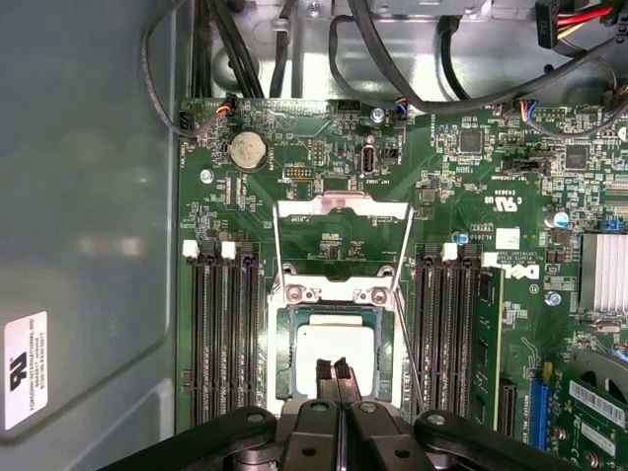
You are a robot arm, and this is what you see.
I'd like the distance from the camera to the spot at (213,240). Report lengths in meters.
Roughly 0.222 m.
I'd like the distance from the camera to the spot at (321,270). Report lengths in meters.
Roughly 0.221 m.
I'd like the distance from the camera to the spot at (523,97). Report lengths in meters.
Roughly 0.226 m.
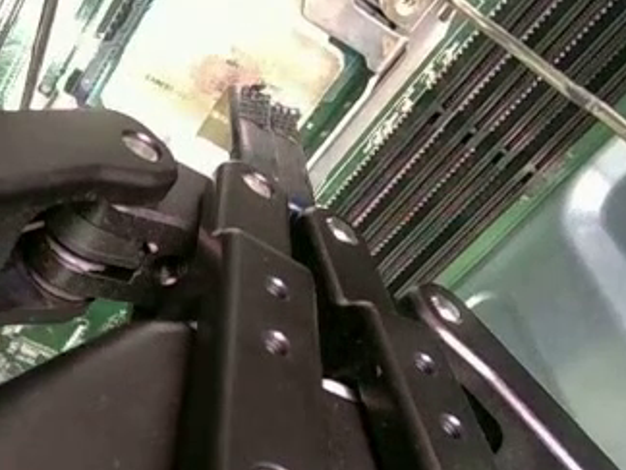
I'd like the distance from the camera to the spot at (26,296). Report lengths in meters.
Roughly 0.107 m.
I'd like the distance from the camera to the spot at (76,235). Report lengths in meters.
Roughly 0.110 m.
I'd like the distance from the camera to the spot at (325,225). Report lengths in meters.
Roughly 0.135 m.
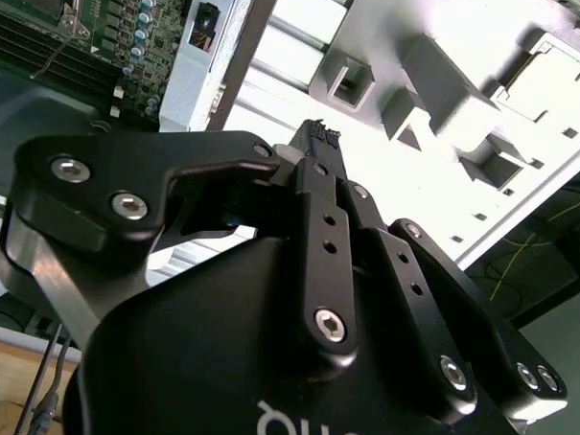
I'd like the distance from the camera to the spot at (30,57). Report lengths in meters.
Roughly 0.323 m.
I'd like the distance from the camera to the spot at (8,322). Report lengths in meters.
Roughly 1.696 m.
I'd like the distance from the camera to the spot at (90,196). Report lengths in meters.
Roughly 0.071 m.
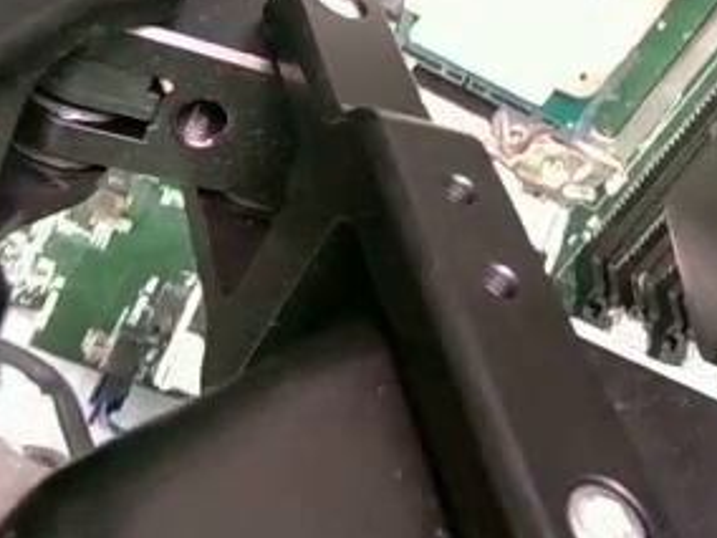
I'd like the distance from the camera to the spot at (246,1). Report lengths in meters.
Roughly 0.120 m.
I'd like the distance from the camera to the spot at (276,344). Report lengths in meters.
Roughly 0.105 m.
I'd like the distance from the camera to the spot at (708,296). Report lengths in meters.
Roughly 0.137 m.
